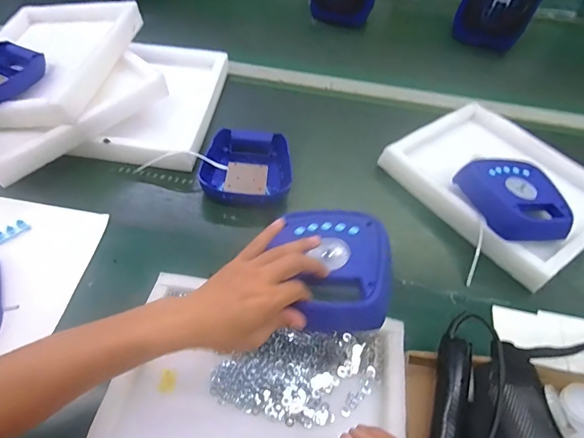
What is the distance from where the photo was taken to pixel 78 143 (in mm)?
708

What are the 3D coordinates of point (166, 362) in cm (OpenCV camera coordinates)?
(-16.5, 18.8, 48.8)

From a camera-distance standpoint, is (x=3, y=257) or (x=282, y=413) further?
(x=3, y=257)

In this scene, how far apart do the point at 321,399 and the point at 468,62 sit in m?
1.20

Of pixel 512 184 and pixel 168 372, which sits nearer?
pixel 168 372

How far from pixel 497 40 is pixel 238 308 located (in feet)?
3.63

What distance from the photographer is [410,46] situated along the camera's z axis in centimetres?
136.9

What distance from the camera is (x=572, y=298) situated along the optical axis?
2.175ft

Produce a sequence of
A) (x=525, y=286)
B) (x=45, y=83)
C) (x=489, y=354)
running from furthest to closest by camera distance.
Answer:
(x=45, y=83) > (x=525, y=286) > (x=489, y=354)

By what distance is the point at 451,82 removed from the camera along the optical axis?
1.36 m

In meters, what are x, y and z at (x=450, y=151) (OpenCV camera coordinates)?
(0.305, -0.128, 0.821)

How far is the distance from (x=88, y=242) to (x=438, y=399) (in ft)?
1.85

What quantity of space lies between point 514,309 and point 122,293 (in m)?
0.61

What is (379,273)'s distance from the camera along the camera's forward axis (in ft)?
1.58

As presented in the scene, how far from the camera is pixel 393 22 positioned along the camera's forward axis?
136.4cm

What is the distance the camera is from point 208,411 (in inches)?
18.33

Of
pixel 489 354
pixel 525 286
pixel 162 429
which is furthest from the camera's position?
pixel 525 286

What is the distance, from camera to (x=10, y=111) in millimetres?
648

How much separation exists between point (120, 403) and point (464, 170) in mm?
669

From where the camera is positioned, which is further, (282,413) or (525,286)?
(525,286)

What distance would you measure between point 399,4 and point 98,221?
1.17m

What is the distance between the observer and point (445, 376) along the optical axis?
1.673 ft

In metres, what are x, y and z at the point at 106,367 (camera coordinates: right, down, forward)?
(-0.180, 0.144, 0.355)
